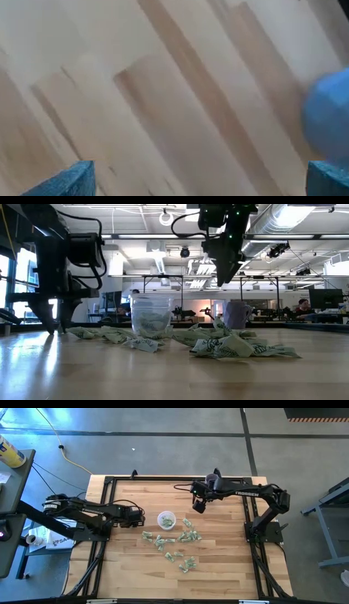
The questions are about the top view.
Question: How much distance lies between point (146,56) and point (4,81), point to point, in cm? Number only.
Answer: 9.2

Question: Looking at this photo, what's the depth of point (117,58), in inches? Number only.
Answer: 9.5

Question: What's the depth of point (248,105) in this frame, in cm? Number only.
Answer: 26.6

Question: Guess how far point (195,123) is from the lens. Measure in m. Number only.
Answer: 0.254

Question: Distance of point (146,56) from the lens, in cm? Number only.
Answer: 24.6

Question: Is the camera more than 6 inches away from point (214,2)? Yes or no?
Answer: Yes.

